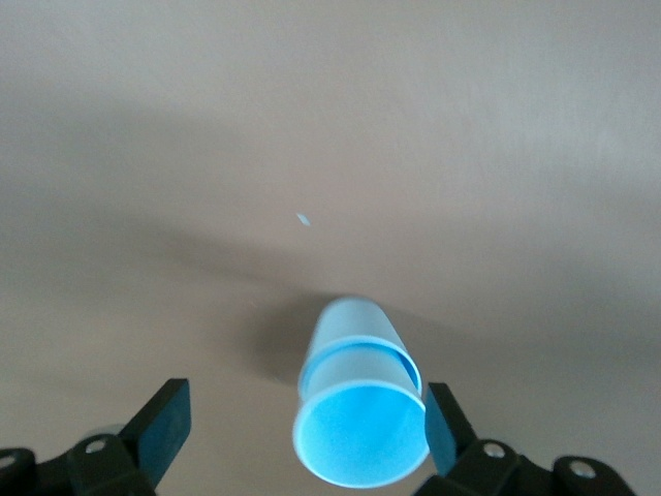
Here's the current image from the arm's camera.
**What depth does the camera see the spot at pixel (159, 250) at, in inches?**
12.1 in

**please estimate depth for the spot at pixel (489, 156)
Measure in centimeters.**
28.5 cm

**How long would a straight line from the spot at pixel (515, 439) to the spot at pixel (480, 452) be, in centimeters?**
31.7 cm

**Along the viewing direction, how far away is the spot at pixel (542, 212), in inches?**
11.8 in

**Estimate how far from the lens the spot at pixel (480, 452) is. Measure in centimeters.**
10.4 cm

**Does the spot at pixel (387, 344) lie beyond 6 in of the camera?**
Yes

